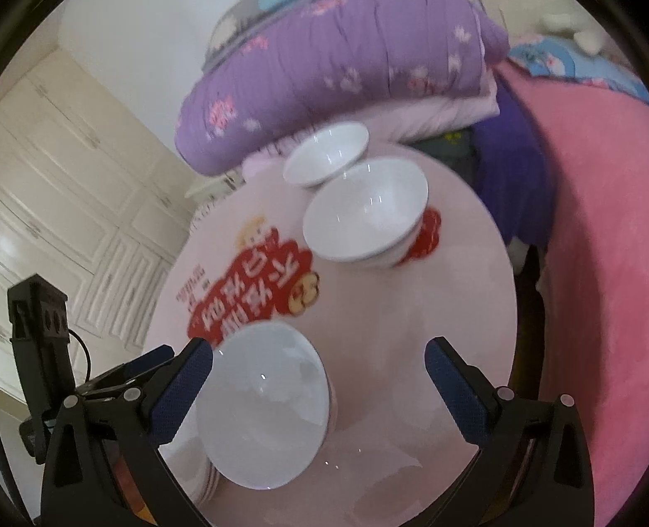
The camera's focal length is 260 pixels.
lens-to-point at (517, 352) distance: 55.9 centimeters
the point at (392, 191) vs the point at (496, 378) farther: the point at (392, 191)
the point at (450, 447) or the point at (136, 338) nearer camera: the point at (450, 447)
